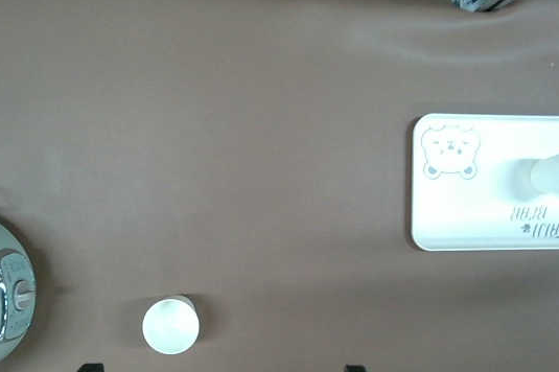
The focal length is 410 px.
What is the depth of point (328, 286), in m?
0.657
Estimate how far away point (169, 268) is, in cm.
63.4
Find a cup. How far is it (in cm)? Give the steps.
Position in the image: (556, 175)
Endpoints: (555, 155), (555, 193)
Span in pixels = 193 - 155 = 38 px
Real span ≈ 6.0 cm
Distance = focal length × real span / span in pixels = 410 × 6.0 / 38 = 64.7 cm
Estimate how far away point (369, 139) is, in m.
0.651
